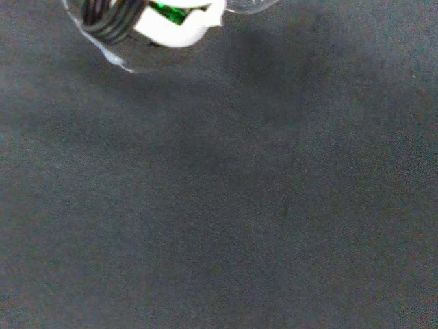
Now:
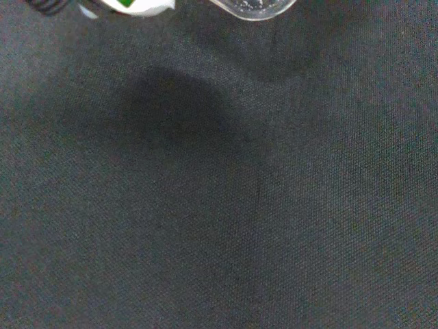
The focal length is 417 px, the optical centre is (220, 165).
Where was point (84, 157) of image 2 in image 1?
[148, 174]
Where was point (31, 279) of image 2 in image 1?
[110, 270]
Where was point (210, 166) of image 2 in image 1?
[247, 186]
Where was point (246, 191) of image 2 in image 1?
[275, 208]
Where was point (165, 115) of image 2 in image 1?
[212, 141]
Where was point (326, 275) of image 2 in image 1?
[335, 278]
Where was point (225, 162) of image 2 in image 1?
[259, 183]
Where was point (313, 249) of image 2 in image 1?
[325, 258]
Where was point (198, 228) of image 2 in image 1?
[237, 236]
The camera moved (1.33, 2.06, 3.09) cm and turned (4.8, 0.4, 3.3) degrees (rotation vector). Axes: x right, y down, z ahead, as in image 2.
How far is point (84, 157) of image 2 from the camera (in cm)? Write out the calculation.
Same point in image 1: (148, 174)
Lens distortion: small
With the camera's turn undone = (148, 174) rotated by (-4.8, -0.4, -3.3) degrees = (146, 213)
Shift in x = 146 - 84 = 62 px
Pixels from centre = 146 - 220 = -74 px
Depth = (focal length * move right - pixels from centre * move ahead) / shift = (417 * 1.33 - (-74) * 3.09) / 62 = (554.61 - (-228.66)) / 62 = 783.27 / 62 = 12.6 cm
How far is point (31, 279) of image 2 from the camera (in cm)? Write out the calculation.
Same point in image 1: (110, 270)
Lens distortion: small
With the camera's turn undone = (110, 270) rotated by (-4.8, -0.4, -3.3) degrees = (111, 315)
Shift in x = 111 - 31 = 80 px
Pixels from centre = 111 - 220 = -109 px
Depth = (focal length * move right - pixels from centre * move ahead) / shift = (417 * 1.33 - (-109) * 3.09) / 80 = (554.61 - (-336.81)) / 80 = 891.42 / 80 = 11.1 cm
